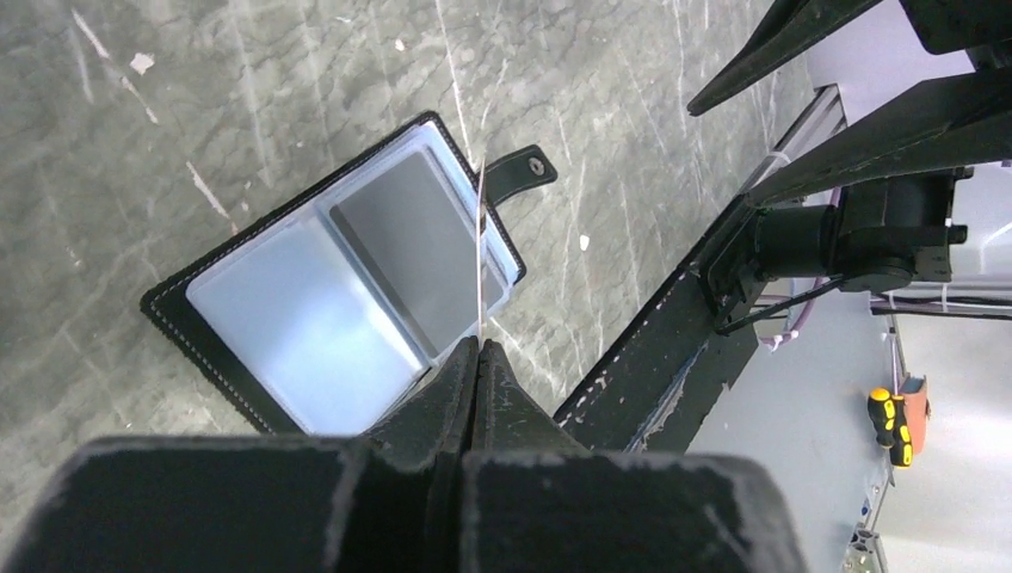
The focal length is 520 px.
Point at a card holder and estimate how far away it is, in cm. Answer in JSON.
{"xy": [314, 315], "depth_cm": 21.3}
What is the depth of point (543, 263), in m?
0.315
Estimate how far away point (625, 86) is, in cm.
36.4
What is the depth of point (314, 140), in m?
0.227
